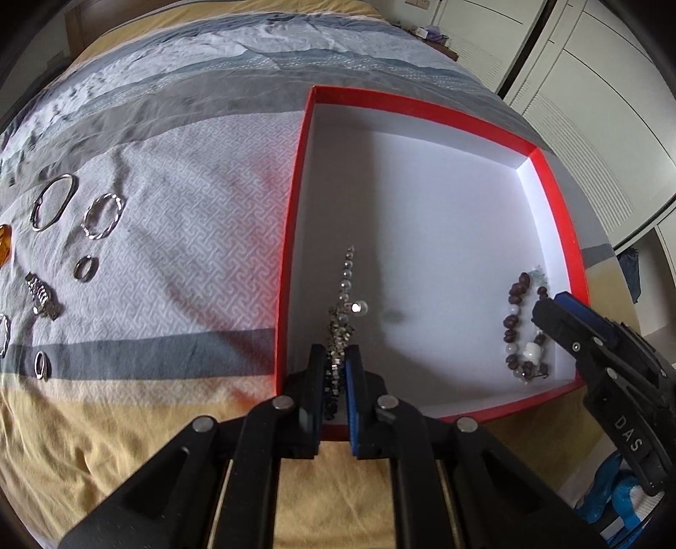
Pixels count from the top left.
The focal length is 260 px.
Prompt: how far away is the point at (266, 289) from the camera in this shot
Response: Around 129 millimetres.

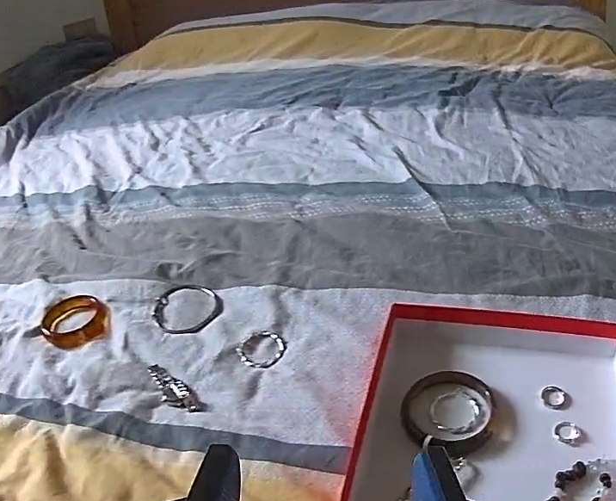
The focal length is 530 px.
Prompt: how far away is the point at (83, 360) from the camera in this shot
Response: Around 480 millimetres.

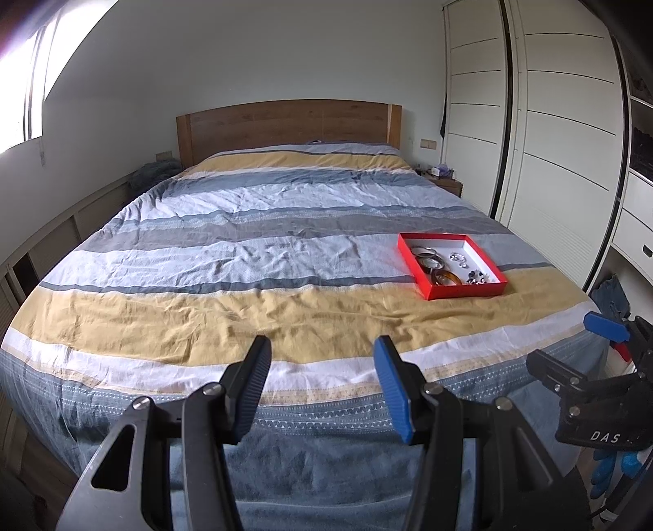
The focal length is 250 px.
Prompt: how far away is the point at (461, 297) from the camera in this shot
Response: Around 438 millimetres.

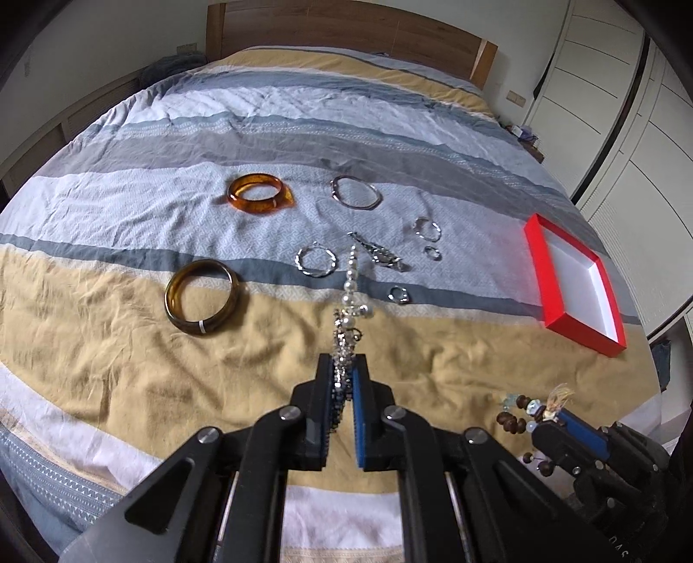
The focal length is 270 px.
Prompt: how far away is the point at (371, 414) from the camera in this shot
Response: Around 80 millimetres.

